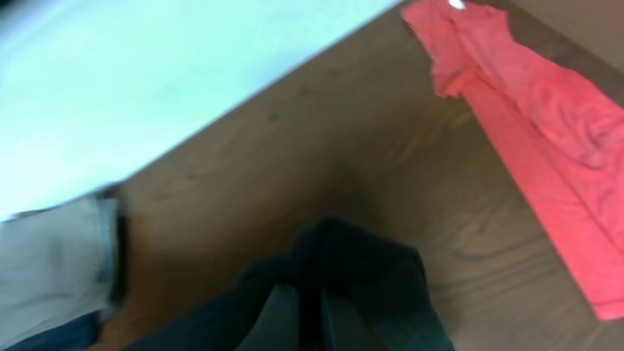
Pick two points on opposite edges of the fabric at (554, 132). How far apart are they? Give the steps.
True span ≈ 19.1 cm
Edges: (507, 167), (605, 96)
Apparent span = sqrt((605 - 507)^2 + (167 - 96)^2) = 121 px
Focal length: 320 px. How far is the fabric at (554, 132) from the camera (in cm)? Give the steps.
Distance from the camera = focal length * true span / apparent span = 320 * 19.1 / 121 = 50.5 cm
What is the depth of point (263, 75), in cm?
73.0
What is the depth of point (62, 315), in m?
0.63
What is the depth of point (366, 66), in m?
0.70
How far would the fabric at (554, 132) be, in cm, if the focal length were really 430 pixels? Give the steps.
Distance from the camera = focal length * true span / apparent span = 430 * 19.1 / 121 = 67.9 cm
